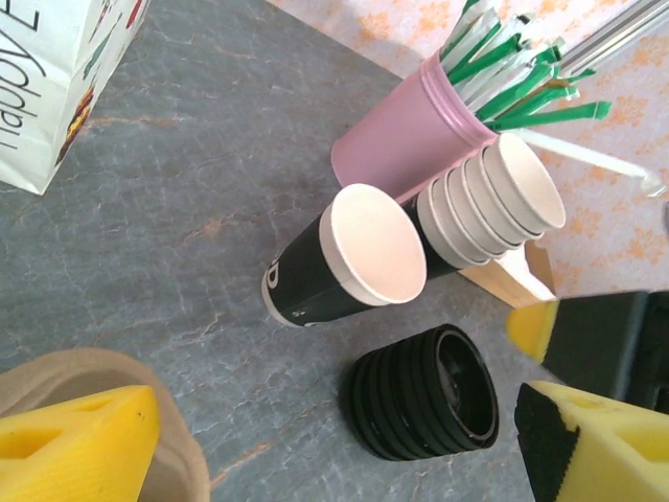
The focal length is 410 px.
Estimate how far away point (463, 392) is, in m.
0.339
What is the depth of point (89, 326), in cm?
24.6
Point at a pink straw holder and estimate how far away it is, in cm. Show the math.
Pixel: (404, 136)
Endpoints: (339, 184), (460, 99)
Apparent size = √((460 − 339)² + (184 − 99)²) = 148 px
Actual size ≈ 15.4 cm
Distance = focal length × actual size ÷ apparent size = 410 × 15.4 ÷ 148 = 42.7 cm
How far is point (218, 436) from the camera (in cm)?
26.7
